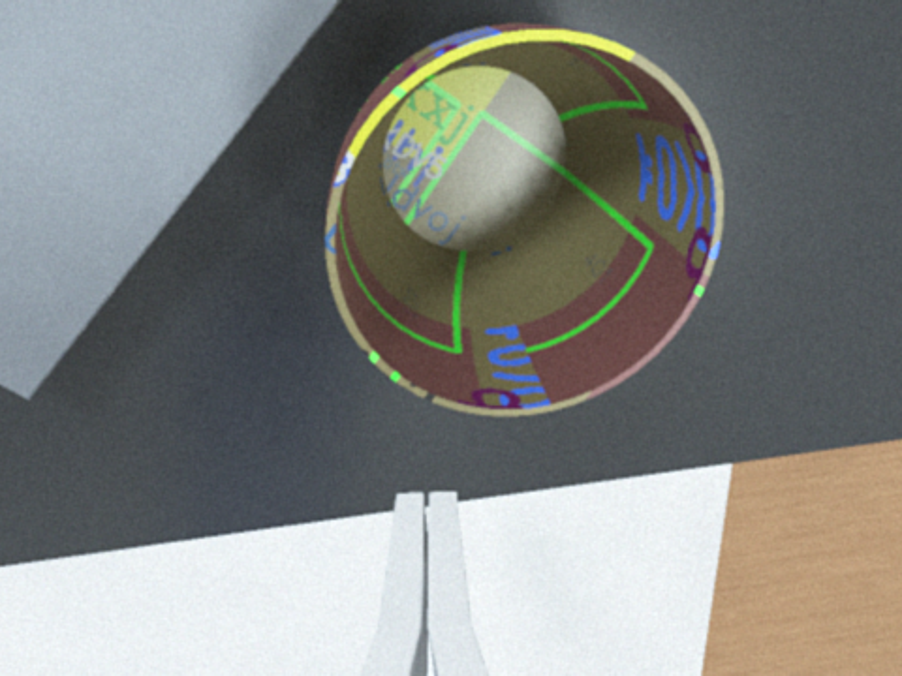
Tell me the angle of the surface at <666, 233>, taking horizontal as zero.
84°.
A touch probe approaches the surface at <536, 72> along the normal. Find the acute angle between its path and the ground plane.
23°.
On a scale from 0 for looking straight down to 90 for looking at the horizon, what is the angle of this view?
29°.
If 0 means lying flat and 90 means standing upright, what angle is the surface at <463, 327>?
78°.
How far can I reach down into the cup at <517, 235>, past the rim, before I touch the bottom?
51 mm.
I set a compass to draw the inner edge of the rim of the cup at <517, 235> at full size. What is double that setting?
63 mm.
